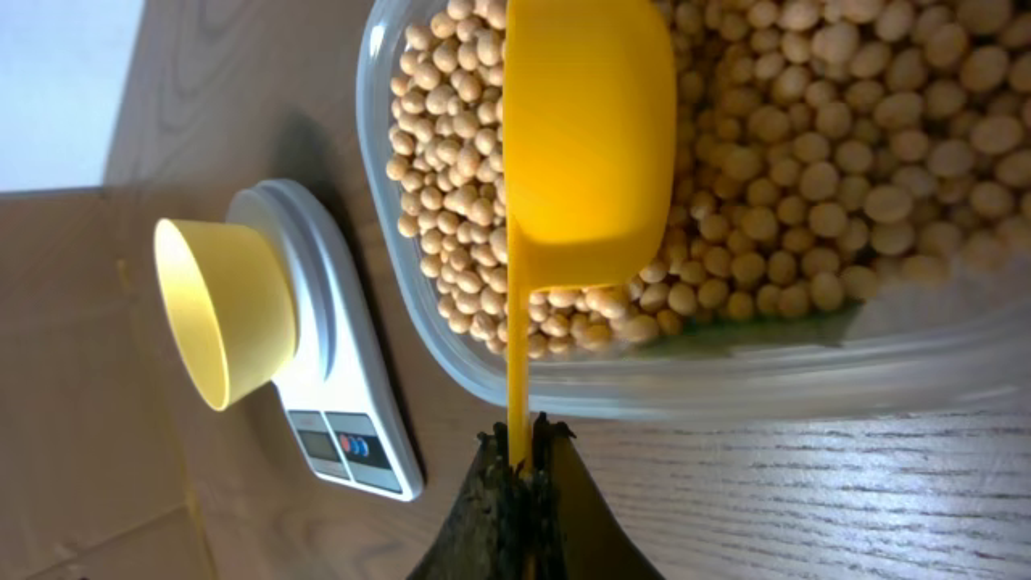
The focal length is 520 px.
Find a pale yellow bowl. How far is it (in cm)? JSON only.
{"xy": [223, 282], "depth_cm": 27.5}
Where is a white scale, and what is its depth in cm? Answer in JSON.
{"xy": [331, 384], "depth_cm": 33.7}
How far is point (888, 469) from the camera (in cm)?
14.3
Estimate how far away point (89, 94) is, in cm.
65.0
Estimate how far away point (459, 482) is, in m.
0.30
